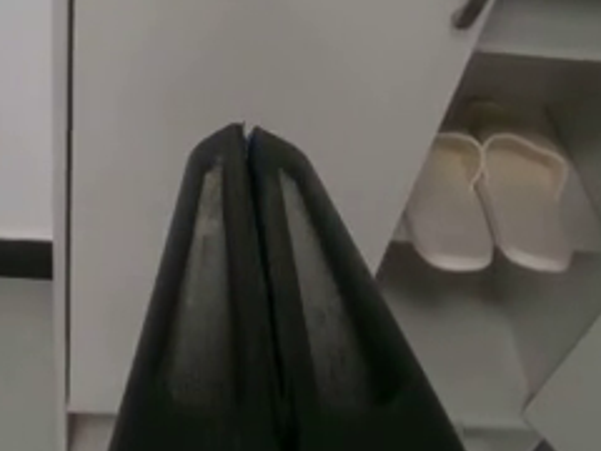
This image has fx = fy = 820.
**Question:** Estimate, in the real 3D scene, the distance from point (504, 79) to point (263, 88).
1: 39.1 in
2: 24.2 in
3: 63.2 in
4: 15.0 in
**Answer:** 4: 15.0 in

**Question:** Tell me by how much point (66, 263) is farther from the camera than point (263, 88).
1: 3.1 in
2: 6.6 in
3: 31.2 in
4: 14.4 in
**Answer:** 1: 3.1 in

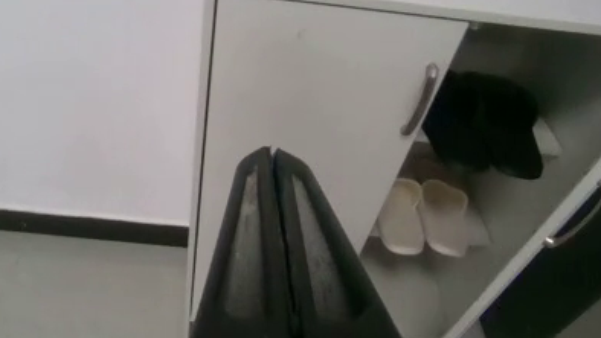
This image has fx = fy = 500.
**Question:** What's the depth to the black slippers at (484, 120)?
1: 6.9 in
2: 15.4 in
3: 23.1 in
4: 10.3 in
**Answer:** 3: 23.1 in

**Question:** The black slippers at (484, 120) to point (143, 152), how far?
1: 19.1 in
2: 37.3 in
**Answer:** 1: 19.1 in

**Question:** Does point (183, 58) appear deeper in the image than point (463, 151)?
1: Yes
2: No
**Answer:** 1: Yes

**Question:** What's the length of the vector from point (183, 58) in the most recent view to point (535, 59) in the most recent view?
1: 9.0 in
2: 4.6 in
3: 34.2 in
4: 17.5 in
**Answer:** 4: 17.5 in

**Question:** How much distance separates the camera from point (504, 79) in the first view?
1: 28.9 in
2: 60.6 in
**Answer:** 1: 28.9 in

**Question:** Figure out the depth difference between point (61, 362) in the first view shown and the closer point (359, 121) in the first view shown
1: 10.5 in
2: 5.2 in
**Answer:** 2: 5.2 in

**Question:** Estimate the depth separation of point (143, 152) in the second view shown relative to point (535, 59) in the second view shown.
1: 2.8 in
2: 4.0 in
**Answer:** 2: 4.0 in

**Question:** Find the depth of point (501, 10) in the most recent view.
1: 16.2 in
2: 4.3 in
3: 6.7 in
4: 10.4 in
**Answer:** 1: 16.2 in

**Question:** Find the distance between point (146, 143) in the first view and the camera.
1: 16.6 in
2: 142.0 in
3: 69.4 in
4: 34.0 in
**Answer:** 1: 16.6 in

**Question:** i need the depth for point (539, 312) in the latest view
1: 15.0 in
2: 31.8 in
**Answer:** 2: 31.8 in

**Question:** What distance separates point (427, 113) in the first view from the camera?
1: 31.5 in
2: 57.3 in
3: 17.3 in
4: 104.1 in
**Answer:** 3: 17.3 in

